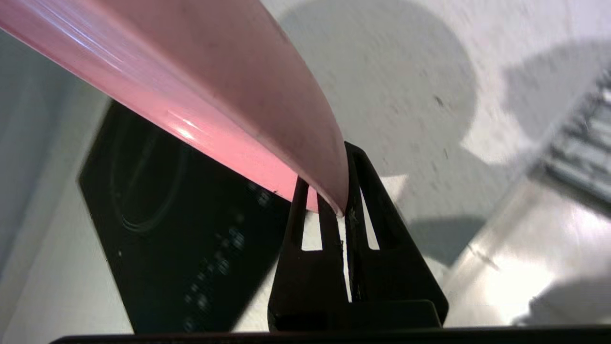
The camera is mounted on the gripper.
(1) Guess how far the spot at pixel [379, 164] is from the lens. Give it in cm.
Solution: approx. 20.4 centimetres
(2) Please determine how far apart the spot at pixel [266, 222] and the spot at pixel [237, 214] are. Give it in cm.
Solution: approx. 3.6 centimetres
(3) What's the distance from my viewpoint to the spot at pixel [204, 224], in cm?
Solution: approx. 29.9 centimetres
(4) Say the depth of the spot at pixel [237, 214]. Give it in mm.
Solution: approx. 270 millimetres
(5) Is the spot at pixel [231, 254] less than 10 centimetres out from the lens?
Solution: no
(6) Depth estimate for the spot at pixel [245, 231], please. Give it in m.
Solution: approx. 0.261 metres
